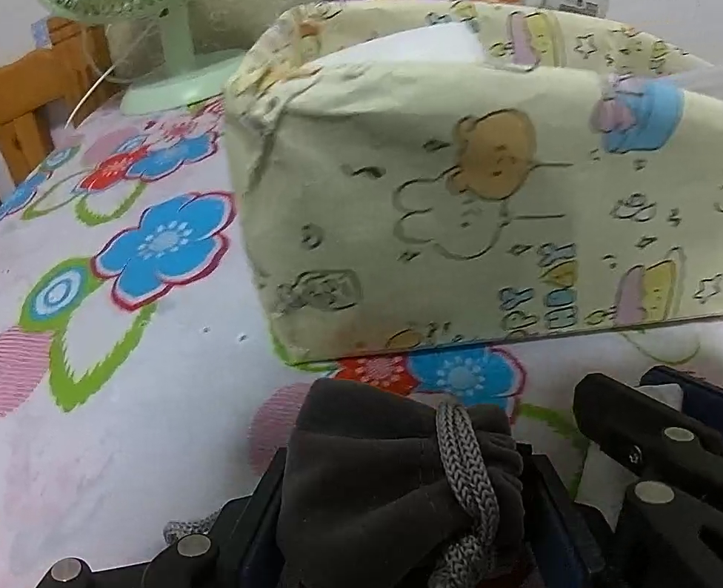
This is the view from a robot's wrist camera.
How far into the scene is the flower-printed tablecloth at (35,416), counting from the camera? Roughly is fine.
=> about 15 centimeters
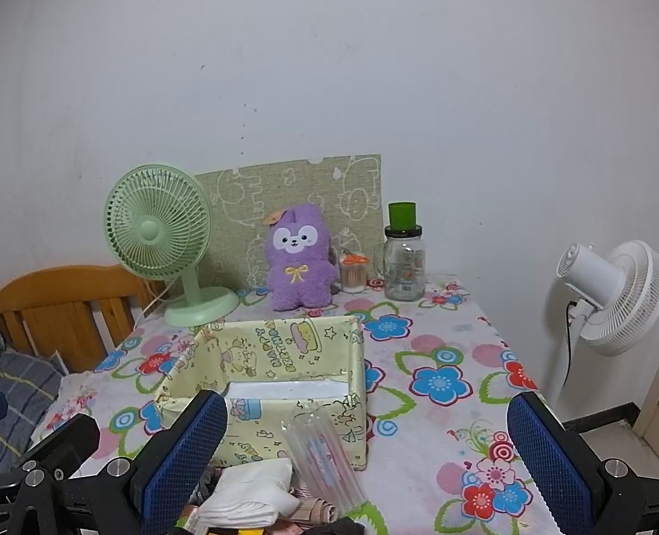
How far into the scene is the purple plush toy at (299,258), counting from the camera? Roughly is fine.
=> about 66 centimeters
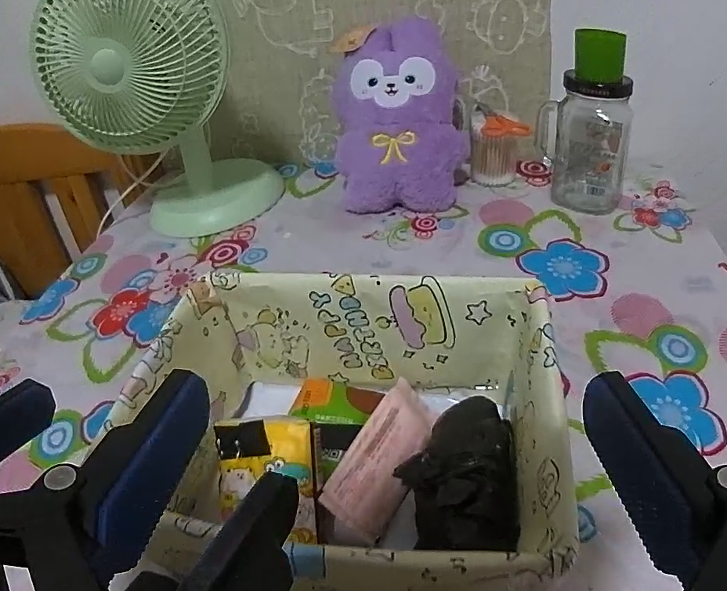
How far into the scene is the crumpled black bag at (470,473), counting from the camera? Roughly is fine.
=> about 21 centimeters
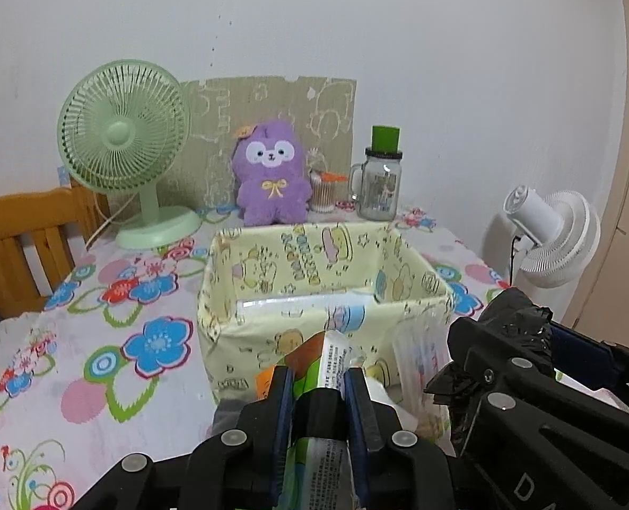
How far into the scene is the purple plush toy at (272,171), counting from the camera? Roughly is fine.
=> about 58 centimeters
